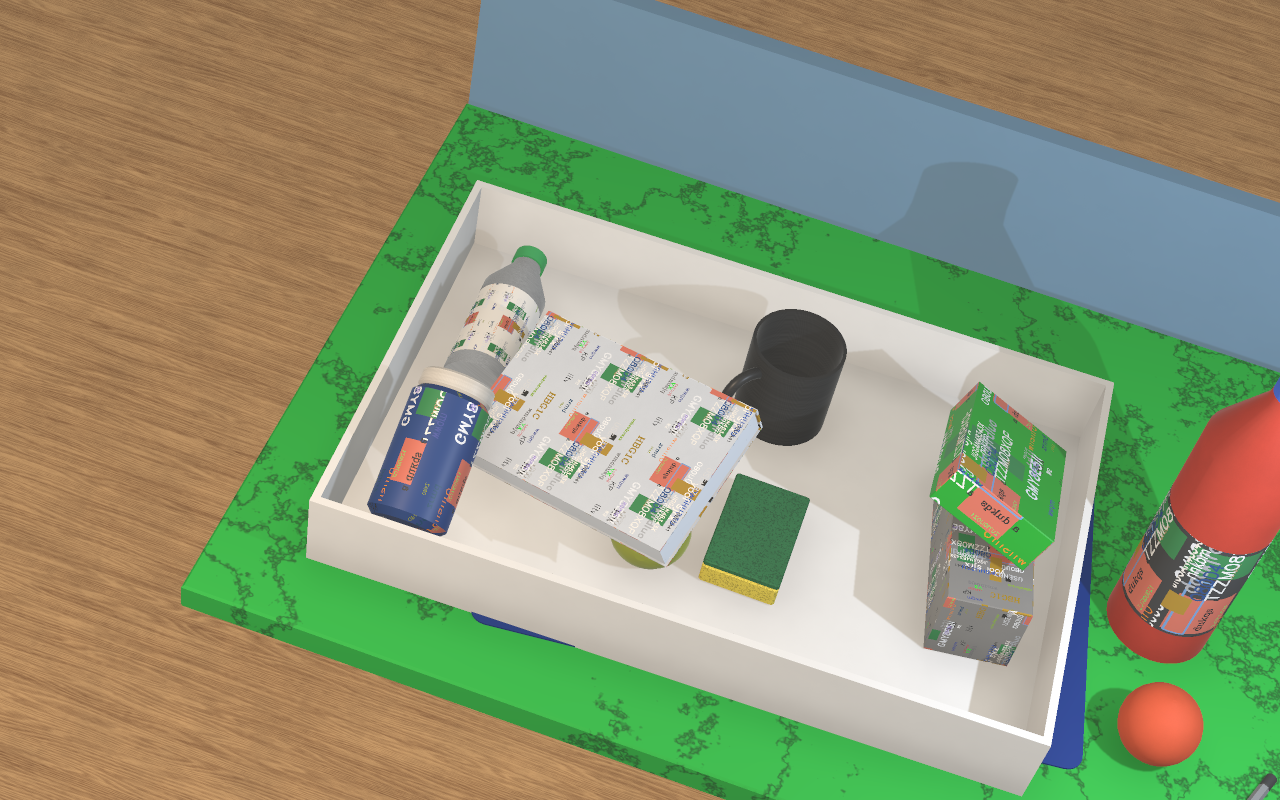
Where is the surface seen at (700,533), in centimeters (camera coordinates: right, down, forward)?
(5.1, 11.3, 172.3)

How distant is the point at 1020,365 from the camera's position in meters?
1.82

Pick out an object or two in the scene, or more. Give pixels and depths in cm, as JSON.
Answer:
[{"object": "book", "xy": [612, 437], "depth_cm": 165.2}, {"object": "bottle", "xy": [501, 318], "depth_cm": 176.7}]

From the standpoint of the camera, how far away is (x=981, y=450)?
1.65 meters

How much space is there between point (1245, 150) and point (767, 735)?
6.897ft

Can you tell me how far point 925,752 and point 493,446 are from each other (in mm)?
424

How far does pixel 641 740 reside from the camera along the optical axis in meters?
1.58

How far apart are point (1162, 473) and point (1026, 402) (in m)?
0.14

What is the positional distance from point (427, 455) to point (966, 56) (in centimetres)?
205.0

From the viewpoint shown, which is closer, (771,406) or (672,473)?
(672,473)

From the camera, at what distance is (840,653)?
5.462 ft

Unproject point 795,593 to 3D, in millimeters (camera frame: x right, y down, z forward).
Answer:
(129, 161, 1698)

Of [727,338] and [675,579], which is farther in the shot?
[727,338]

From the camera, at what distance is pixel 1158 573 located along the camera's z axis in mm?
1652

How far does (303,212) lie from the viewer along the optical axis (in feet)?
9.66

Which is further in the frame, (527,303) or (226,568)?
(527,303)

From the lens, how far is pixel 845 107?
195.5 centimetres

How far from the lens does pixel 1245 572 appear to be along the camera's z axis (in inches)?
64.05
